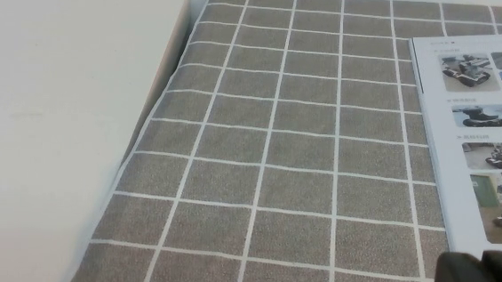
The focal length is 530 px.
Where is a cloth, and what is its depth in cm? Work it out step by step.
Location: (279, 159)
Opposite edges: (140, 135), (445, 241)
Size in pixels = sqrt((445 - 140)**2 + (241 - 135)**2) = 323 px
Physical size ~ 21.5 cm
Distance = focal length * physical size / size in pixels = 530 * 21.5 / 323 = 35.3 cm
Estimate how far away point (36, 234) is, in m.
0.313
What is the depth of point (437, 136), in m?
0.383
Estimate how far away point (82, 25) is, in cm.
51.2
